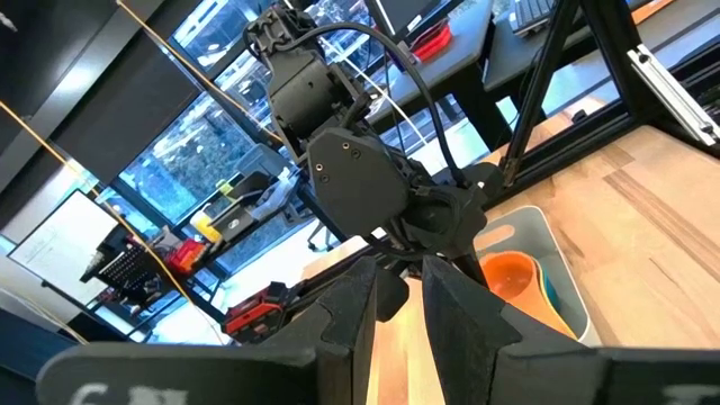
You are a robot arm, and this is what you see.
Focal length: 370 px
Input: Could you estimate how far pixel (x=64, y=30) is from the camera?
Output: 2.85 m
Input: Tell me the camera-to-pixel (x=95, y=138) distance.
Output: 3.31 m
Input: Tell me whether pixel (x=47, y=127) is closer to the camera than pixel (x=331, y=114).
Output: No
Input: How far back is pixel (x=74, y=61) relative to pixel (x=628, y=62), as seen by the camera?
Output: 2.47 m
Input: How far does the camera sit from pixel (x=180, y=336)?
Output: 3.71 m
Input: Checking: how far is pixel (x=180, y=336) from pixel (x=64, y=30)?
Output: 2.90 m
